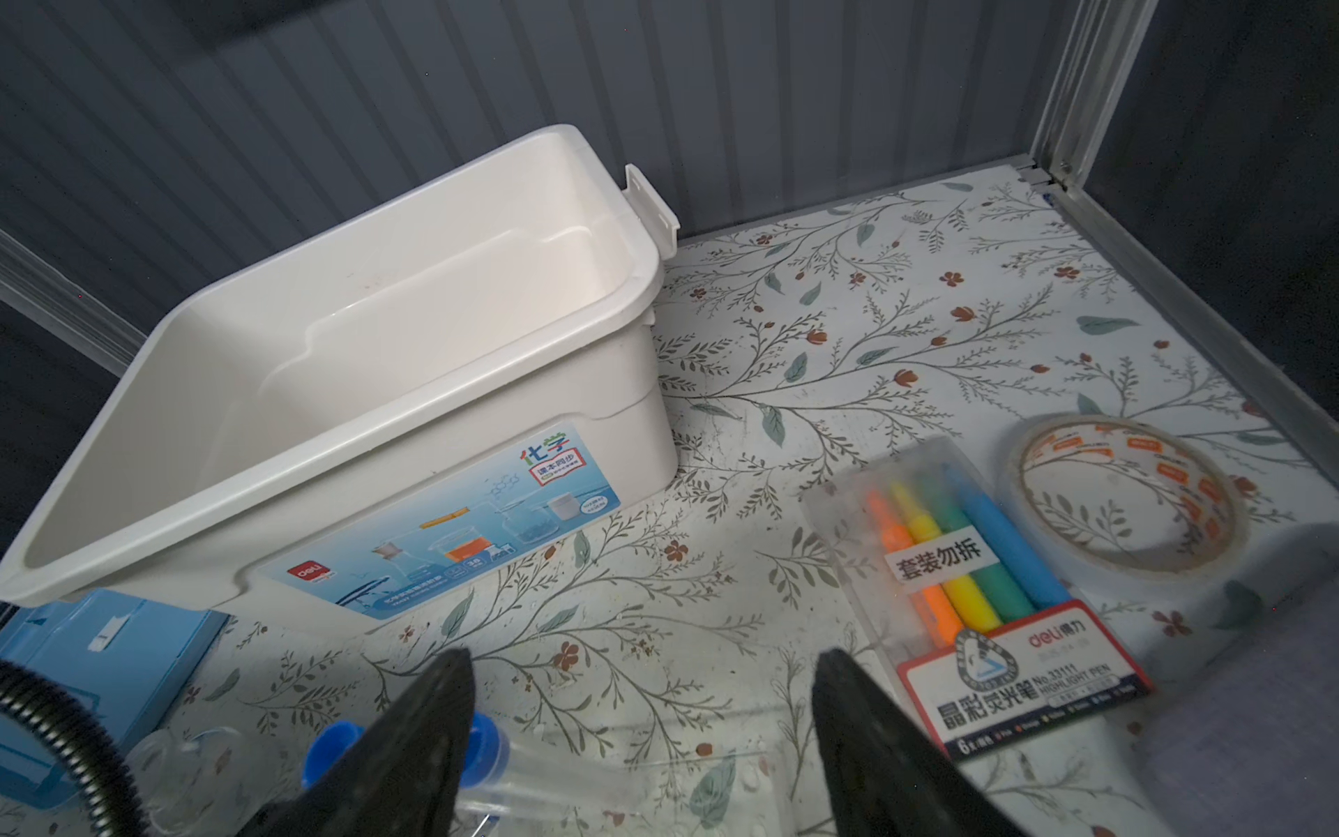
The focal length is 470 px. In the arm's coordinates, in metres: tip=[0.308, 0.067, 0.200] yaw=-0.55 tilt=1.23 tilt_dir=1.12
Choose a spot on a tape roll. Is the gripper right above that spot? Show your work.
Tape roll: at (1123, 499)
Where the gripper would land: (740, 788)
Error right in the picture ≈ 0.224 m
Error up in the picture ≈ 0.109 m
Picture right, in the arm's axes = (cos(yaw), sin(yaw)) = (cos(-0.55), sin(-0.55)) = (0.853, -0.523)
Picture up, in the arm's axes = (-sin(yaw), cos(yaw)) = (0.523, 0.853)
Move = error right × picture right + error up × picture up = 0.224 × (0.853, -0.523) + 0.109 × (0.523, 0.853) = (0.248, -0.024) m
Target = tip + move = (0.308, 0.067) + (0.248, -0.024) = (0.556, 0.043) m
Length of the move = √(0.248² + (-0.024)²) = 0.249 m
Lined up (within 0.02 m)? 0.249 ≥ 0.02, so no
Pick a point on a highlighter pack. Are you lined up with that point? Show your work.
Highlighter pack: at (963, 552)
Where the gripper would land: (740, 788)
Error right in the picture ≈ 0.131 m
Error up in the picture ≈ 0.086 m
Picture right, in the arm's axes = (cos(yaw), sin(yaw)) = (cos(-0.55), sin(-0.55)) = (0.853, -0.523)
Picture up, in the arm's axes = (-sin(yaw), cos(yaw)) = (0.523, 0.853)
Move = error right × picture right + error up × picture up = 0.131 × (0.853, -0.523) + 0.086 × (0.523, 0.853) = (0.157, 0.005) m
Target = tip + move = (0.308, 0.067) + (0.157, 0.005) = (0.465, 0.072) m
Length of the move = √(0.157² + 0.005²) = 0.157 m
Lined up (within 0.02 m)? 0.157 ≥ 0.02, so no
